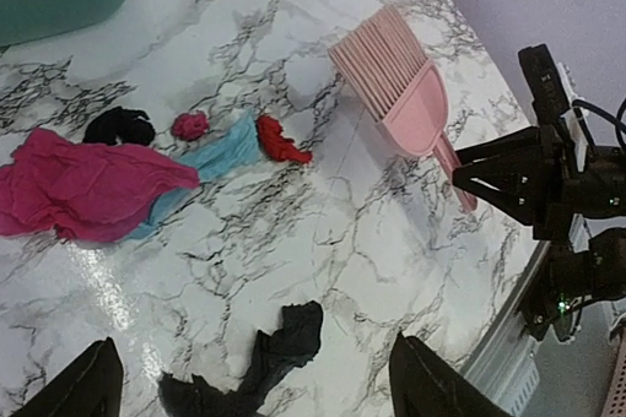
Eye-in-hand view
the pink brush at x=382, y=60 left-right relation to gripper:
Right
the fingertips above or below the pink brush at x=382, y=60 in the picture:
Below
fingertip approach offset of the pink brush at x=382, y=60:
24.2 centimetres
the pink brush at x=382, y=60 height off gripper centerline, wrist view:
2.3 centimetres up
